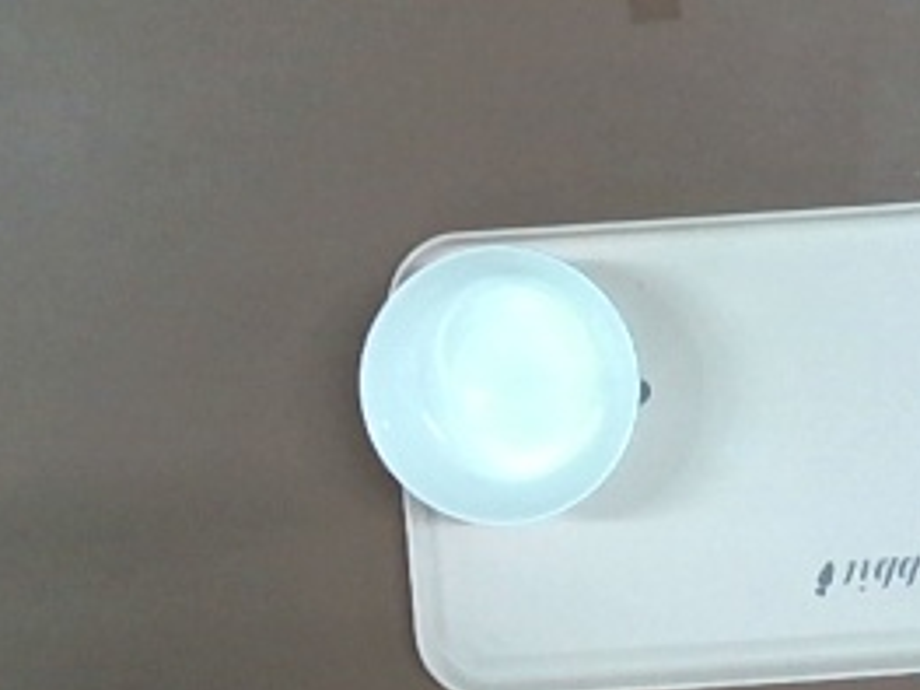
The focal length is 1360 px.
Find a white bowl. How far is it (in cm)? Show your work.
Position in the image: (498, 359)
Endpoints: (500, 246), (500, 523)
Apparent size = 523 - 246 = 277 px
Physical size ≈ 12.1 cm
Distance from the camera = focal length * physical size / apparent size = 1360 * 12.1 / 277 = 59.4 cm
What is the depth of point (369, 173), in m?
0.624
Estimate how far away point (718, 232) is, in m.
0.626
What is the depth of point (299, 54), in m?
0.619
